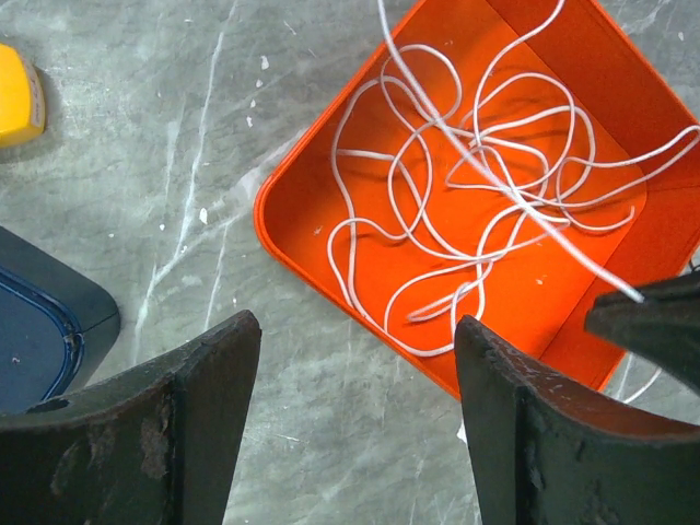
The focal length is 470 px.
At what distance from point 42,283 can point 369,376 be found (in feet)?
0.516

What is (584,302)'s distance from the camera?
27.7 cm

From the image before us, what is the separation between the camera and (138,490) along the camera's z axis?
0.075 meters

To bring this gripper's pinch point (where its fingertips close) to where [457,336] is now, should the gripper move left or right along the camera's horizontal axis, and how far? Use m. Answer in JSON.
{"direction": "right", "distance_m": 0.030}

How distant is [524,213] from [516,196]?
1.3cm

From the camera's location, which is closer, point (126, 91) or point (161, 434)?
point (161, 434)

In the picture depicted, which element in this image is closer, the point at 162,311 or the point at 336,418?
the point at 162,311

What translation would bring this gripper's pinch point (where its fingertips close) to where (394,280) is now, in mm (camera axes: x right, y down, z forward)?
(22, -9, 106)

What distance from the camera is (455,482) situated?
27.3 centimetres

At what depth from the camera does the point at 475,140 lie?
0.847 feet

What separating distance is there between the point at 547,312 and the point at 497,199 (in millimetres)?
75

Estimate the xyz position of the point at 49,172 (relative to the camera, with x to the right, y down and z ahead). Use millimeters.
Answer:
(-137, -41, 223)

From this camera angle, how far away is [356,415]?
258 mm

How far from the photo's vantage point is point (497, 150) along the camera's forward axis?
262 millimetres

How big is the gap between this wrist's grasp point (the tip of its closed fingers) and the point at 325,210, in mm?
107

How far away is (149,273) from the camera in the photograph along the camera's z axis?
0.765ft

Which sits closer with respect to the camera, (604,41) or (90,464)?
(90,464)

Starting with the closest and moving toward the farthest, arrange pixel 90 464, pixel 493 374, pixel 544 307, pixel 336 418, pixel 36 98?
pixel 90 464
pixel 493 374
pixel 36 98
pixel 336 418
pixel 544 307

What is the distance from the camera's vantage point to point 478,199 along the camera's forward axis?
263 mm

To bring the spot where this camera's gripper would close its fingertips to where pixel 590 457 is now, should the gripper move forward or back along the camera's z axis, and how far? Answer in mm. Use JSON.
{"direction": "back", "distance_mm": 94}

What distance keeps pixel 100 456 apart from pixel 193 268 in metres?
0.180

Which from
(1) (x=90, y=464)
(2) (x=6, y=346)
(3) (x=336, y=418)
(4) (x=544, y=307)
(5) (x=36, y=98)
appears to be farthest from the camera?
(4) (x=544, y=307)

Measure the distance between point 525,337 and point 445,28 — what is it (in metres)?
0.181

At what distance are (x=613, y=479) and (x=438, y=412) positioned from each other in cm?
22.7

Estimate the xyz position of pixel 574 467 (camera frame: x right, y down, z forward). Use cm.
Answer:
(2.9, 2.7, 5.9)

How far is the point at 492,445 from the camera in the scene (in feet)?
0.327

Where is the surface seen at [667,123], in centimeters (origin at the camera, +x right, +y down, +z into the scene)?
(16.7, -7.3, 23.7)
